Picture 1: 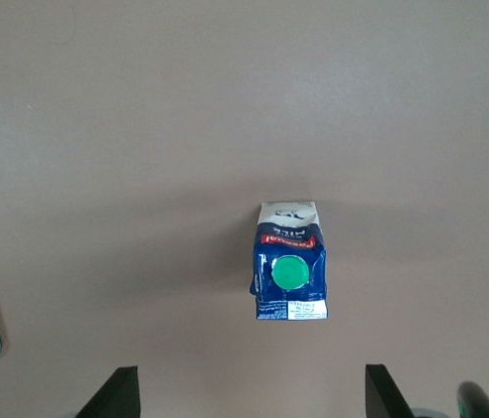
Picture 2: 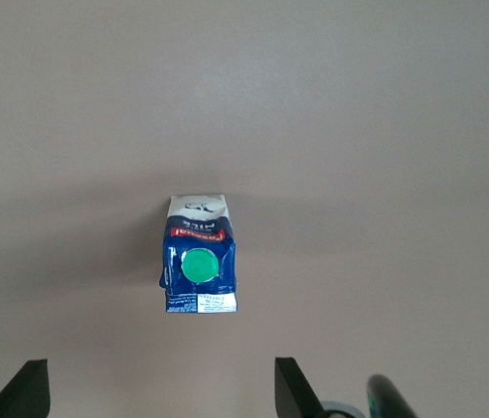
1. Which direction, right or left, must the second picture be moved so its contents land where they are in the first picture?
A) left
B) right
B) right
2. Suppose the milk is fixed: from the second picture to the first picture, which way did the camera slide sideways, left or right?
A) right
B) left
B) left
